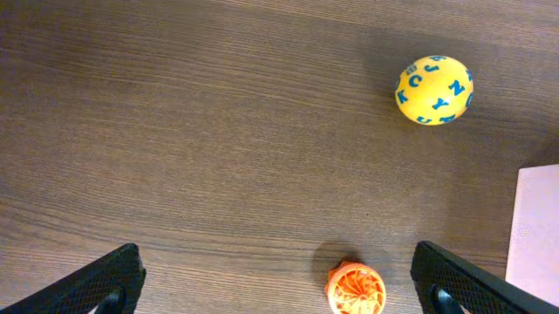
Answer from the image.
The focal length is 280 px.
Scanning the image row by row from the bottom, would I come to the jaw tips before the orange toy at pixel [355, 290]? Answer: no
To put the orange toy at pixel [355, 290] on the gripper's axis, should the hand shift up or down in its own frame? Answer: down
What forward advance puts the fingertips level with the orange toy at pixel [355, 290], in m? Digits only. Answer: 0.100
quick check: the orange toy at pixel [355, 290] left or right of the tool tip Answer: right
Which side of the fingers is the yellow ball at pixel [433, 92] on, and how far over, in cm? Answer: 13.4 right
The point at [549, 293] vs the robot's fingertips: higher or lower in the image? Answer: lower
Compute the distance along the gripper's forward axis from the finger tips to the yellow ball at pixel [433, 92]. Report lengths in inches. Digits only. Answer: 6.9
